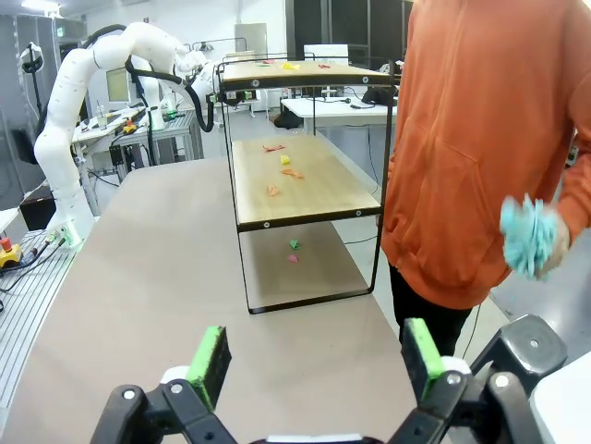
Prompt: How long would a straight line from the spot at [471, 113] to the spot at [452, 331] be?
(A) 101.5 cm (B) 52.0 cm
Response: B

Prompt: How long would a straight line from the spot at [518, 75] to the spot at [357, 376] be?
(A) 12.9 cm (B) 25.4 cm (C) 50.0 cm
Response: C

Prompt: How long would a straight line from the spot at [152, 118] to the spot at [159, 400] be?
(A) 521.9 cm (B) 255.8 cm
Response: B

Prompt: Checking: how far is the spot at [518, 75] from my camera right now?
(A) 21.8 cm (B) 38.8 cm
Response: B

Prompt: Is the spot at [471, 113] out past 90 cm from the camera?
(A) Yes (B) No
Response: B

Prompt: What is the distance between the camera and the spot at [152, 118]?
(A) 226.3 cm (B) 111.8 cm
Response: A

